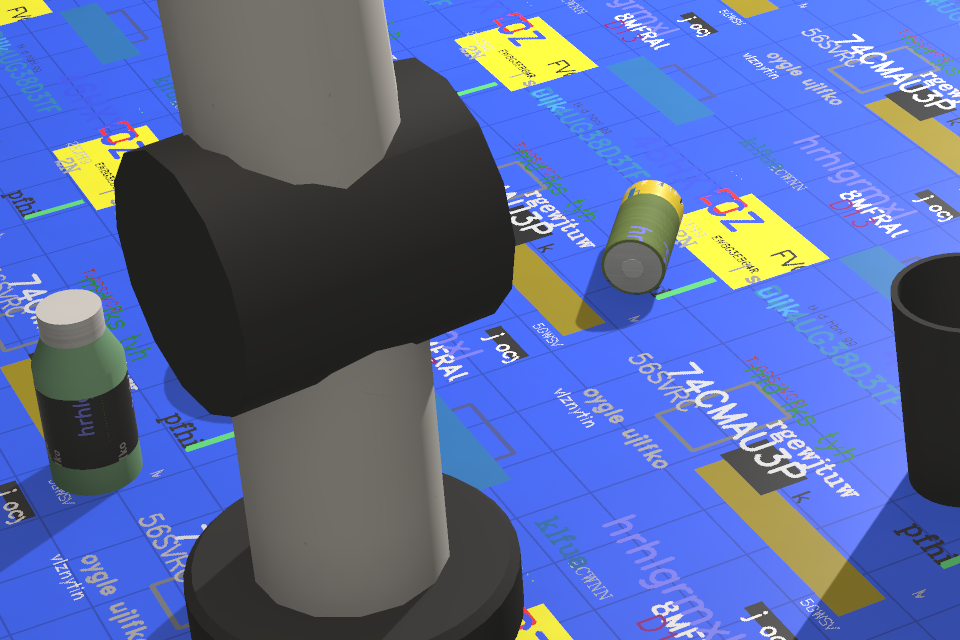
> Checking: how far is the bottle @ (x=84, y=396) from my camera right now? Use metres. Round it.
1.2
> Could you estimate how far the surface at (x=194, y=55) is from the camera? Use metres. Round it.
1.0
> Tell me the distance between the camera and the battery @ (x=642, y=237). Use metres. Round it.
1.3
> Guess how far the surface at (x=357, y=591) is from the lens. Use metres. Round it.
1.1
> the depth at the surface at (x=399, y=294)? Use metres. Round it.
1.0
